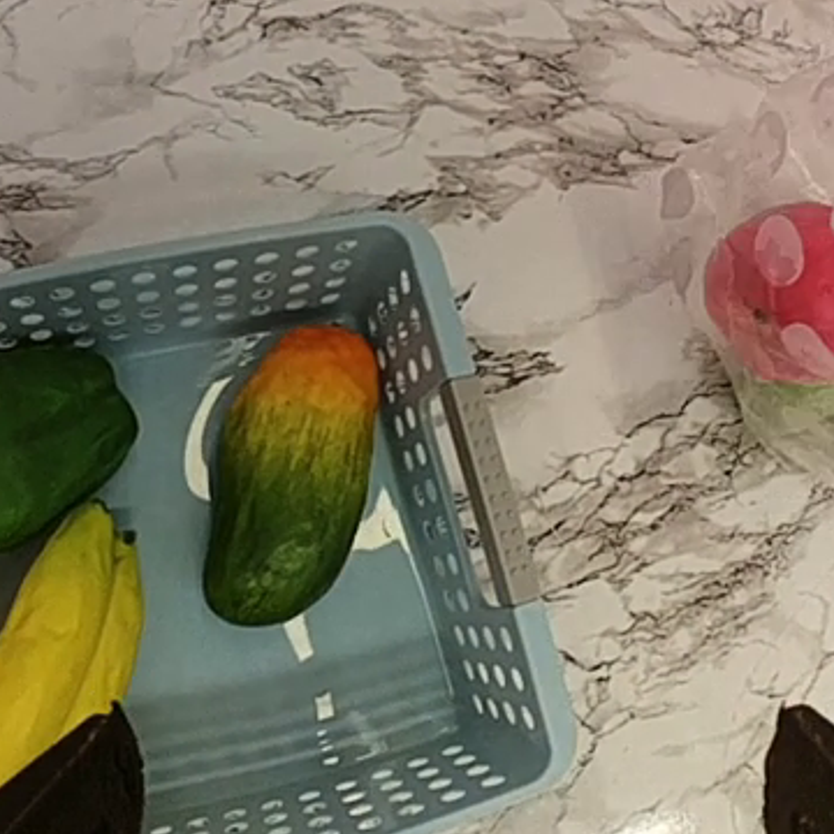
[request] How far apart are the fingertips and the banana located at (8, 719) (millimetres)? Use a full sentence.
[reply] The separation between the fingertips and the banana located at (8, 719) measures 189 mm.
[request] how far from the basket located at (323, 742) are the gripper tips right now
Report lengths in millimetres. Use a full sentence.
[reply] Right now, the basket located at (323, 742) is 228 mm from the gripper tips.
